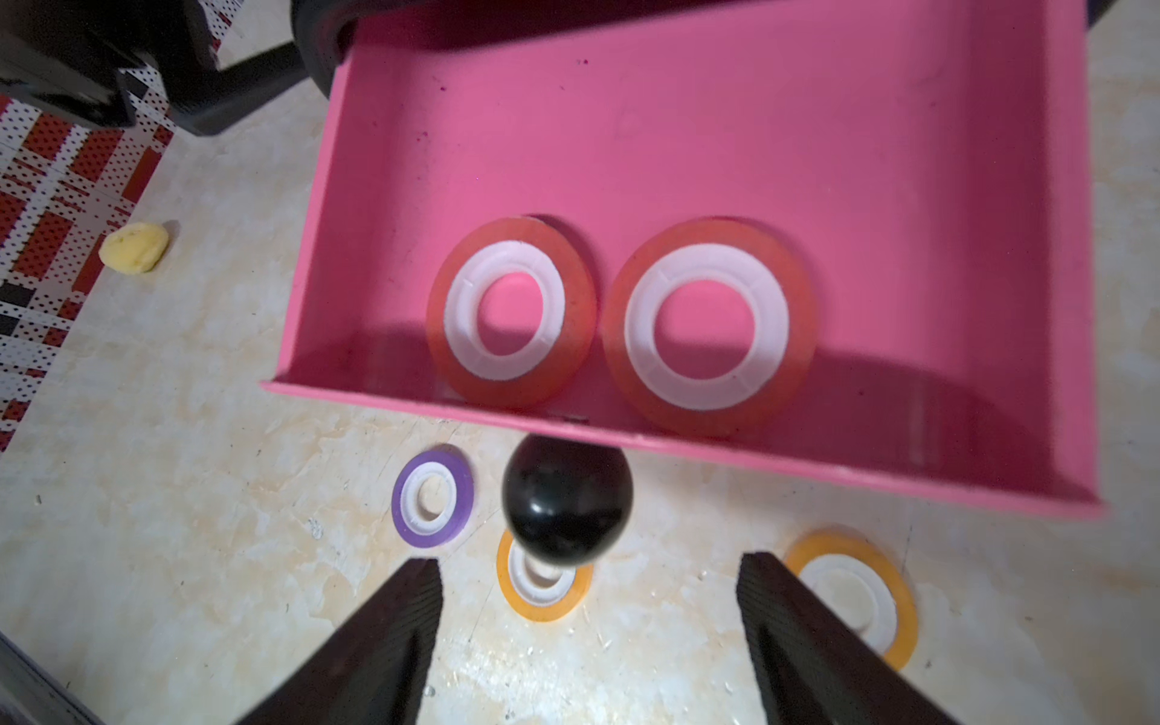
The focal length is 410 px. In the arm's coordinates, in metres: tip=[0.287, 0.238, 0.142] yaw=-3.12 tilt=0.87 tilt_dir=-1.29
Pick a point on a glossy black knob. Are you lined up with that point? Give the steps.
Glossy black knob: pixel (565, 481)
Spot straight below the gripper: (658, 553)
Gap right in the image ≈ -0.001 m
Gap up in the image ≈ 0.021 m
Image right, in the arm's axes = (cos(yaw), sin(yaw)) = (cos(-3.12), sin(-3.12)) = (-1.000, -0.022)
Image up, in the arm's axes = (-sin(yaw), cos(yaw)) = (0.022, -1.000)
Move = gap right × image right + gap up × image up = -0.001 × (-1.000, -0.022) + 0.021 × (0.022, -1.000) = (0.001, -0.021) m
New position = tip + move = (0.287, 0.238) + (0.001, -0.021) = (0.288, 0.217) m
Length of the move = √(0.001² + (-0.021)²) = 0.021 m
Lined up (within 0.02 m)? 0.021 ≥ 0.02, so no
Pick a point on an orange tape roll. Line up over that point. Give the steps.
Orange tape roll: pixel (517, 245)
Spot straight below the gripper: (658, 553)
Gap right in the image ≈ -0.019 m
Gap up in the image ≈ 0.086 m
Image right, in the arm's axes = (cos(yaw), sin(yaw)) = (cos(-3.12), sin(-3.12)) = (-1.000, -0.022)
Image up, in the arm's axes = (-sin(yaw), cos(yaw)) = (0.022, -1.000)
Move = gap right × image right + gap up × image up = -0.019 × (-1.000, -0.022) + 0.086 × (0.022, -1.000) = (0.021, -0.086) m
New position = tip + move = (0.287, 0.238) + (0.021, -0.086) = (0.308, 0.152) m
Length of the move = √(0.021² + (-0.086)²) = 0.089 m
Lined up to begin with (within 0.02 m)? 0.089 ≥ 0.02, so no
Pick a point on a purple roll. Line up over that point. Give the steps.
Purple roll: pixel (425, 532)
Spot straight below the gripper: (658, 553)
Gap right in the image ≈ -0.144 m
Gap up in the image ≈ 0.008 m
Image right, in the arm's axes = (cos(yaw), sin(yaw)) = (cos(-3.12), sin(-3.12)) = (-1.000, -0.022)
Image up, in the arm's axes = (-sin(yaw), cos(yaw)) = (0.022, -1.000)
Move = gap right × image right + gap up × image up = -0.144 × (-1.000, -0.022) + 0.008 × (0.022, -1.000) = (0.144, -0.005) m
New position = tip + move = (0.287, 0.238) + (0.144, -0.005) = (0.431, 0.233) m
Length of the move = √(0.144² + (-0.005)²) = 0.144 m
Lined up to begin with (within 0.02 m)? 0.144 ≥ 0.02, so no
